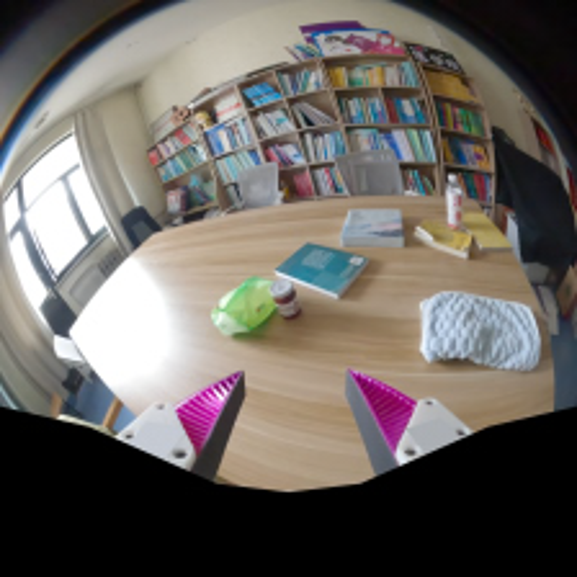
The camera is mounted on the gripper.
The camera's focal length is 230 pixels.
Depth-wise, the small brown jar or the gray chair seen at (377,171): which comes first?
The small brown jar.
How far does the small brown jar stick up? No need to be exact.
~91 millimetres.
